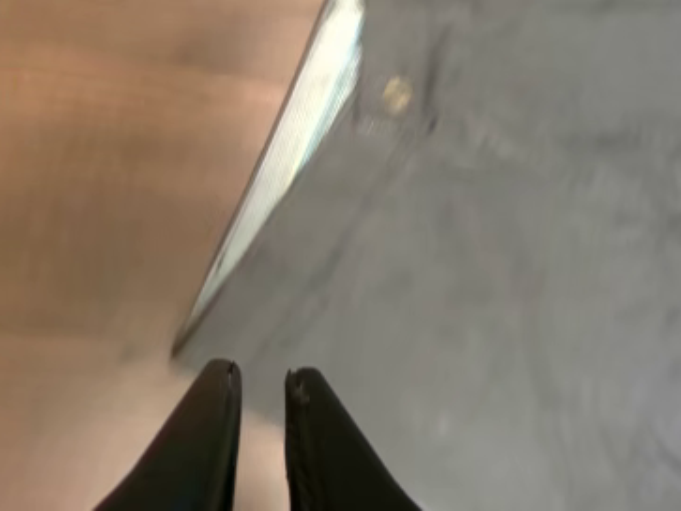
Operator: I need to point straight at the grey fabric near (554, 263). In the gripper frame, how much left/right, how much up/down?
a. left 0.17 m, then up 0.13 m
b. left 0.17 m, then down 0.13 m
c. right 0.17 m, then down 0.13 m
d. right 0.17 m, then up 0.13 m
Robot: c. right 0.17 m, then down 0.13 m
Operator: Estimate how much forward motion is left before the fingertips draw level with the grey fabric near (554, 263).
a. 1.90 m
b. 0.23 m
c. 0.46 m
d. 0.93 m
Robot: b. 0.23 m
